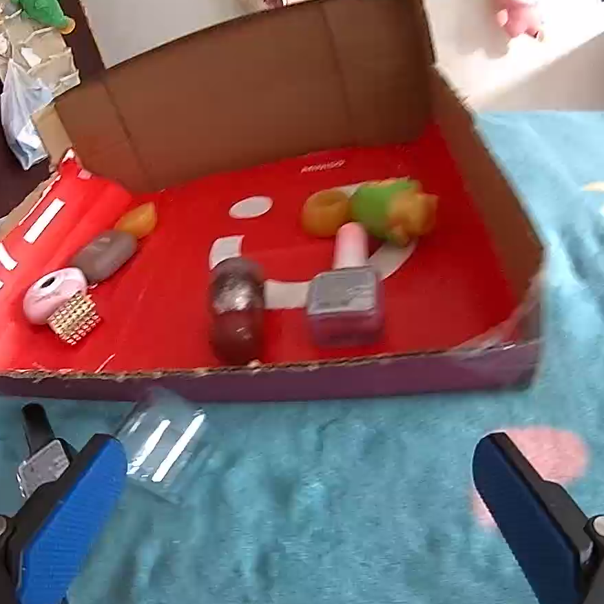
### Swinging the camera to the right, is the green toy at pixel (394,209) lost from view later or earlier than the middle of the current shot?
later

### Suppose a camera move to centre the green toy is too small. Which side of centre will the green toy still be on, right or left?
right

